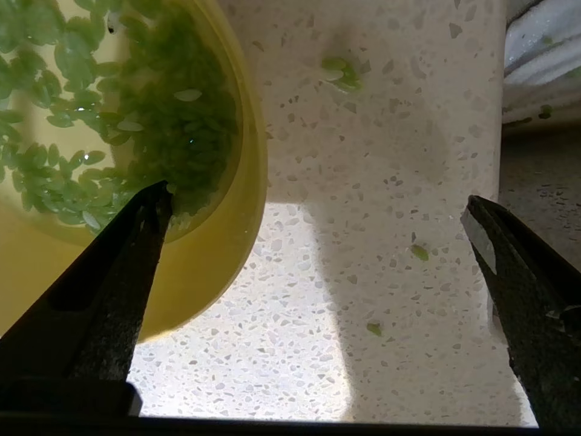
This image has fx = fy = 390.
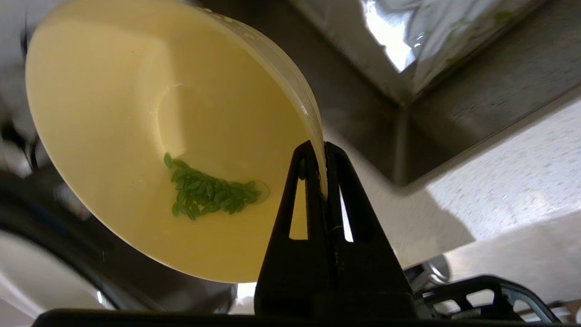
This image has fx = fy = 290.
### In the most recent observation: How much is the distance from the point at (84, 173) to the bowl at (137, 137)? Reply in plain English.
My estimate is 1.4 inches.

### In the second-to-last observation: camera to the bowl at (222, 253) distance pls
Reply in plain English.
5.0 inches.

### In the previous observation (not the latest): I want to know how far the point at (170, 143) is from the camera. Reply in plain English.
Somewhere near 5.5 inches.

